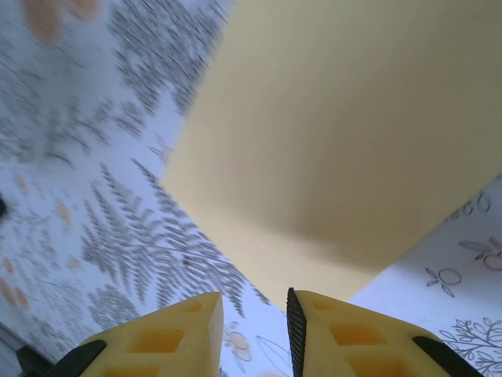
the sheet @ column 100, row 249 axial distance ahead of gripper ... 10.0 cm.
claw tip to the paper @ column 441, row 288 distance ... 5.9 cm.
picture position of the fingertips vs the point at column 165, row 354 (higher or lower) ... Higher.
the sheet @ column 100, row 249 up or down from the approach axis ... Down.
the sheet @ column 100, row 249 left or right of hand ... Left.
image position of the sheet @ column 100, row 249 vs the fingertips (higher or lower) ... Higher.
